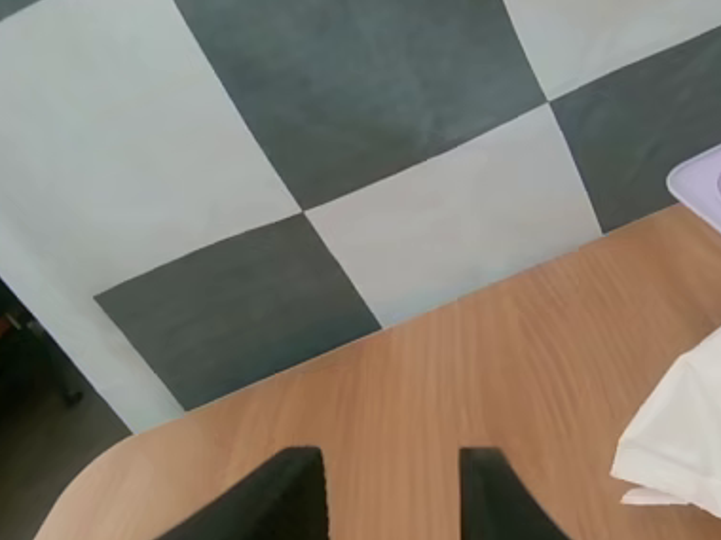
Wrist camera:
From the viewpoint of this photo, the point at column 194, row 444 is 0.477 metres away.
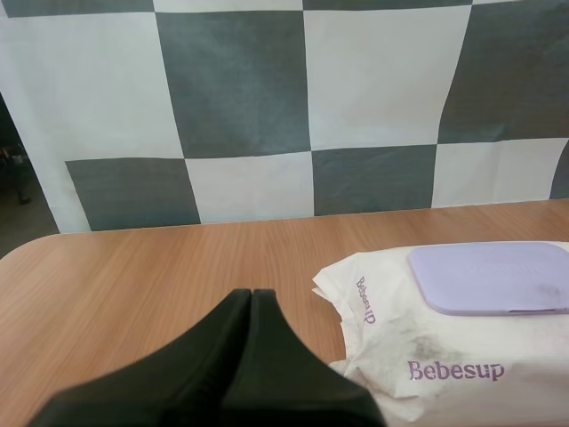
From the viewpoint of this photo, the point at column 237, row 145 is 0.412 metres away.
